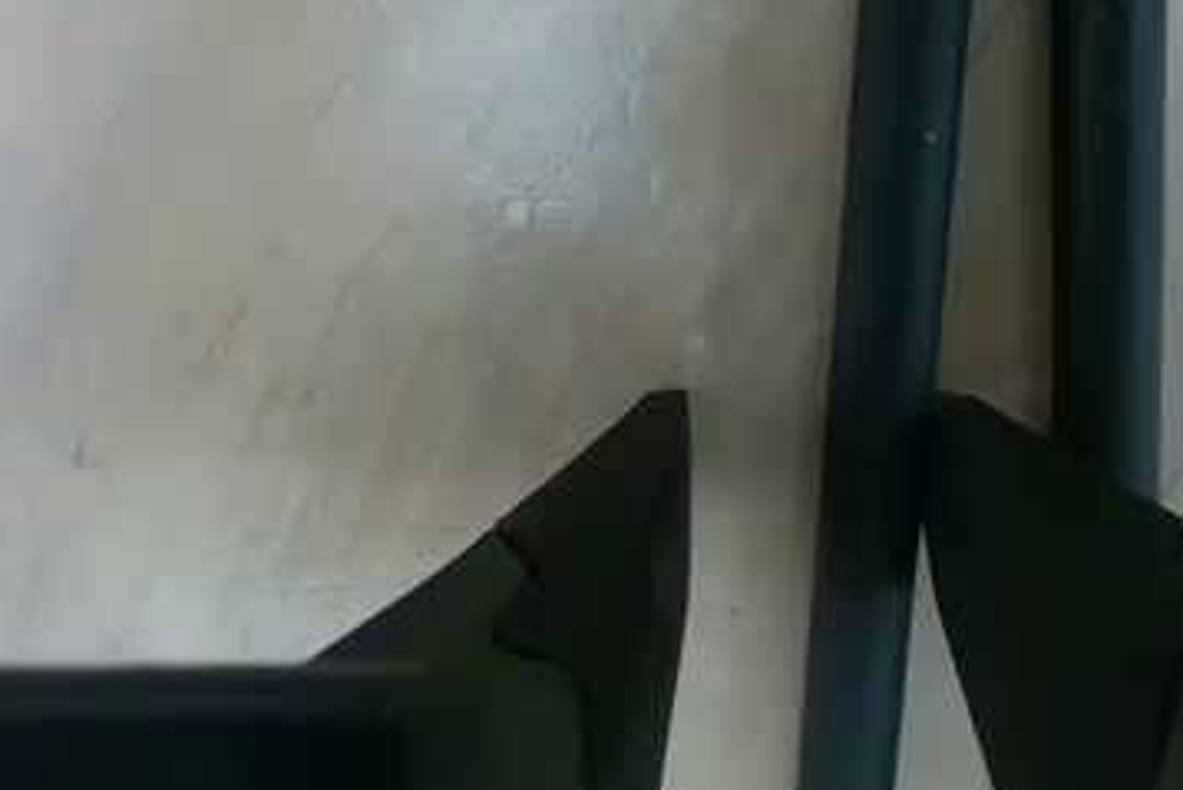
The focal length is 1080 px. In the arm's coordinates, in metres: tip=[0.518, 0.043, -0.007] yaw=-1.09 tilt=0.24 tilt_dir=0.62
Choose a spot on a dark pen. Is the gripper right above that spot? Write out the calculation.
Dark pen: pixel (880, 173)
Spot straight below the gripper: (827, 448)
Error right in the picture ≈ 0.005 m
Error up in the picture ≈ 0.028 m
Picture right, in the arm's axes = (cos(yaw), sin(yaw)) = (cos(-1.09), sin(-1.09)) = (0.462, -0.887)
Picture up, in the arm's axes = (-sin(yaw), cos(yaw)) = (0.887, 0.462)
Move = error right · picture right + error up · picture up = 0.005 · (0.462, -0.887) + 0.028 · (0.887, 0.462) = (0.027, 0.009) m
Target = tip + move = (0.518, 0.043) + (0.027, 0.009) = (0.545, 0.052) m
Length of the move = √(0.027² + 0.009²) = 0.028 m
Lined up (within 0.02 m)? 0.028 ≥ 0.02, so no
